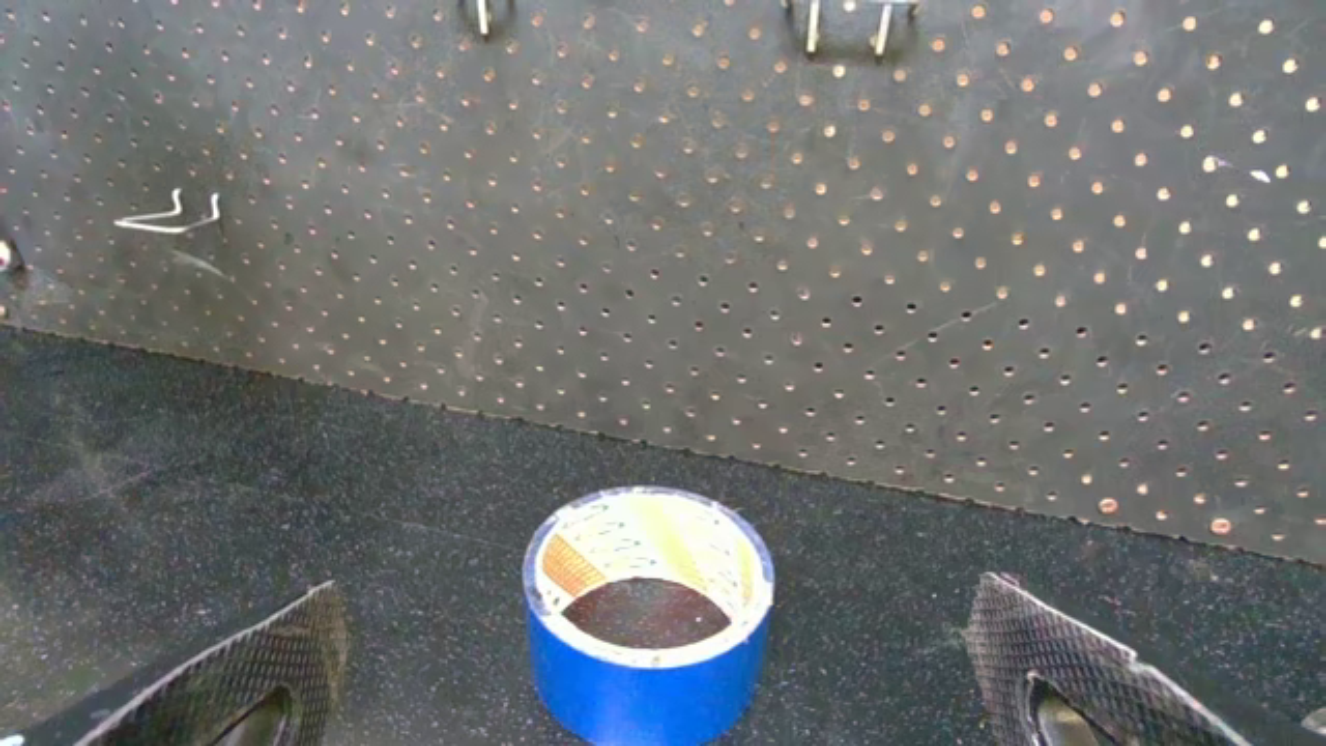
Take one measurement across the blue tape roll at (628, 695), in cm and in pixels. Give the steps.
Actual span ≈ 8.2 cm
Opposite edges: (529, 616), (769, 616)
Span in the image = 769 - 529 = 240 px
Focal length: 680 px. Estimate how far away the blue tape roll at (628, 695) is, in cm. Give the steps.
Distance from the camera = focal length · actual span / span in the image = 680 · 8.2 / 240 = 23.2 cm
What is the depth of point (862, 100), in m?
0.298
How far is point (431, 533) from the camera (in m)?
0.331
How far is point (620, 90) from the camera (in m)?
0.322
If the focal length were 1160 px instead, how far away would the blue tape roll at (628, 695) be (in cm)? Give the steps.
Distance from the camera = focal length · actual span / span in the image = 1160 · 8.2 / 240 = 39.6 cm
